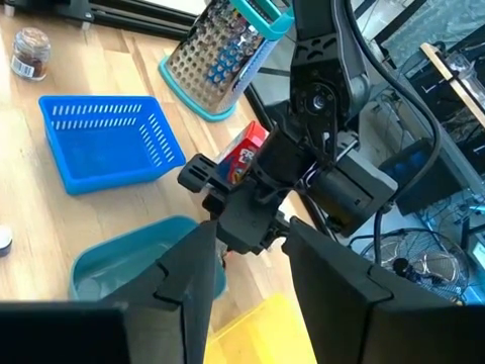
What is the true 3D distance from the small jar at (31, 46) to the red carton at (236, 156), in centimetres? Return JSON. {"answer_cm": 28.8}
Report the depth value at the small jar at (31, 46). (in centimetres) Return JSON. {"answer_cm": 39.4}
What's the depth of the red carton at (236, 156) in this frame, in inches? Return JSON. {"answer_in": 17.8}
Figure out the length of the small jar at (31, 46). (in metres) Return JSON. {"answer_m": 0.063}
